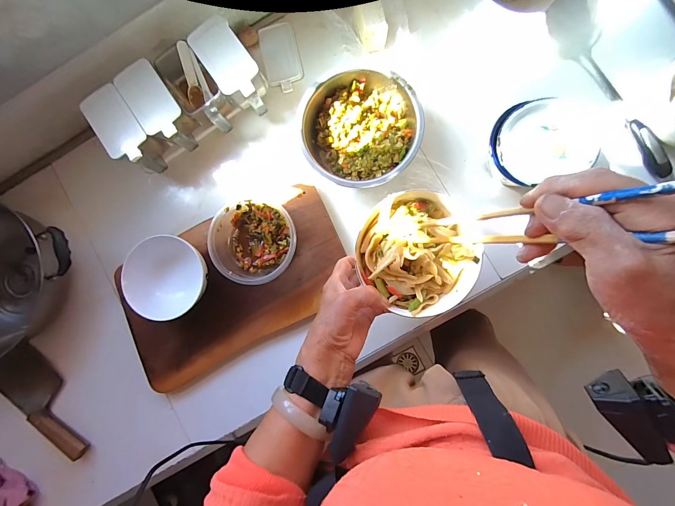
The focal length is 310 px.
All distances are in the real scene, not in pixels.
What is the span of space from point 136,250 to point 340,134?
375 mm

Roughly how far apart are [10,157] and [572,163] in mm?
913

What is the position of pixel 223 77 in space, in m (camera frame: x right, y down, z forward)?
(-0.173, -0.265, 0.471)

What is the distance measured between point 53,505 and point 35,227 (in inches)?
19.32

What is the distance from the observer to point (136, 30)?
531 mm

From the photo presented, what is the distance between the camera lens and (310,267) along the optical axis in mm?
517

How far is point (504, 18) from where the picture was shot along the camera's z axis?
519 mm

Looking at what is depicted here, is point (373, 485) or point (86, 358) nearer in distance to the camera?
point (373, 485)

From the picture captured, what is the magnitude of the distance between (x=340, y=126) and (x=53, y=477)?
0.79 meters

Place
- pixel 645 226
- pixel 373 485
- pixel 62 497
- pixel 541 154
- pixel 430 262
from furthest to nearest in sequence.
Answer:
pixel 62 497, pixel 541 154, pixel 430 262, pixel 373 485, pixel 645 226

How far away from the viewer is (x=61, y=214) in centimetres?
58.6

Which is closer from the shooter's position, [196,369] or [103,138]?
[103,138]

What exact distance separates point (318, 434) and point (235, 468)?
80 mm

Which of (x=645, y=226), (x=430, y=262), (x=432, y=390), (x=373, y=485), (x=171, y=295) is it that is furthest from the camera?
(x=171, y=295)

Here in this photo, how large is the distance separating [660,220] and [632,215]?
13 millimetres

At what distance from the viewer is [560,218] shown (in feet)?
0.66

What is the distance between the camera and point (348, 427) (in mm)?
292

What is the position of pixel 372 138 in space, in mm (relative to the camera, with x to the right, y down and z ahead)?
(57, -184, 500)

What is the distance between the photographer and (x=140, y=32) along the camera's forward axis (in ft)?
1.75

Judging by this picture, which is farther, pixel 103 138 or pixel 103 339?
pixel 103 339

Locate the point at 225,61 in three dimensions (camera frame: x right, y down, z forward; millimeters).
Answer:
(-169, -290, 470)

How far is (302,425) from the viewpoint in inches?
12.11

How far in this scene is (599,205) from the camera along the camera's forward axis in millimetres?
193
